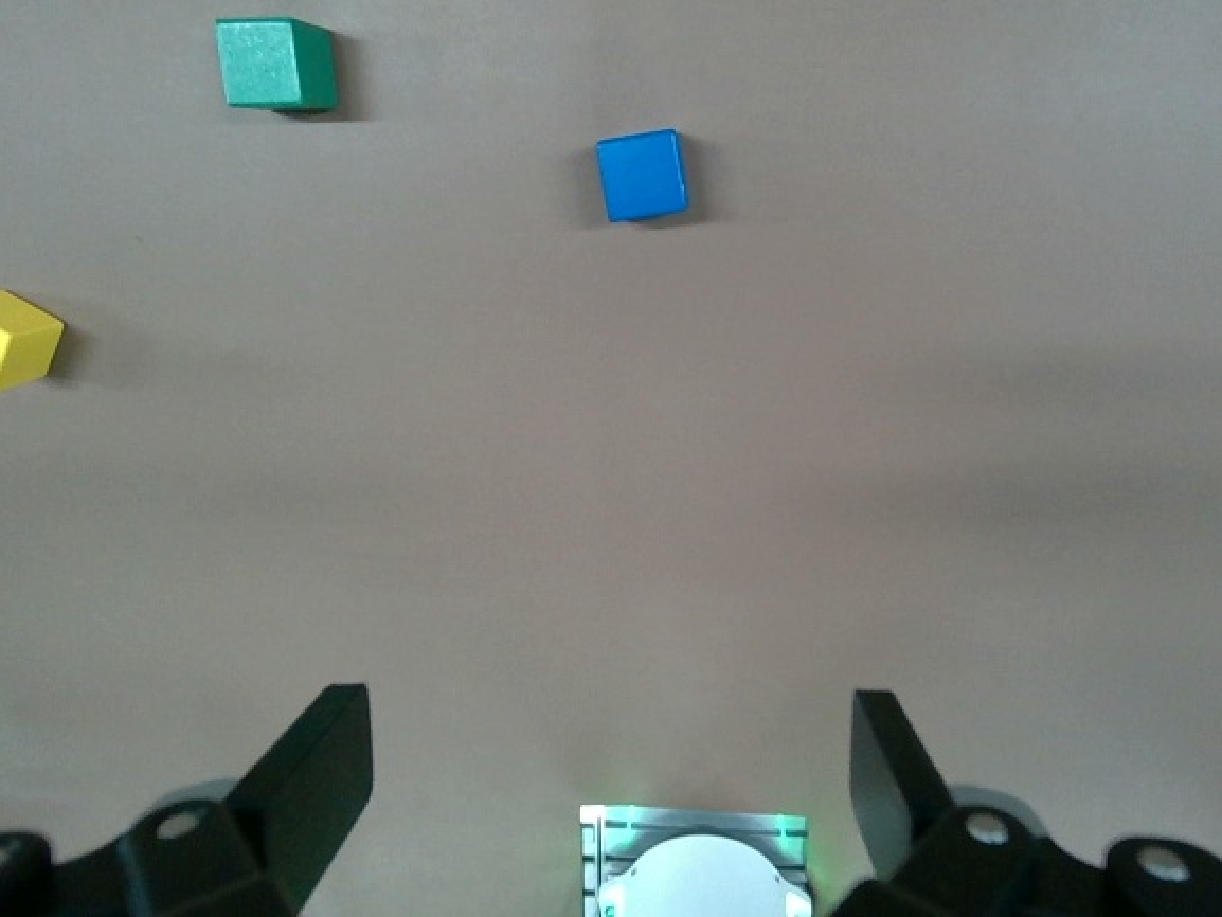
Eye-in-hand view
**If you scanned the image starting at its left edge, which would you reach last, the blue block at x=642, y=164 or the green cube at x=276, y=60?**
the blue block

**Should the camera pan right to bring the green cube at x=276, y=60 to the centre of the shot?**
no

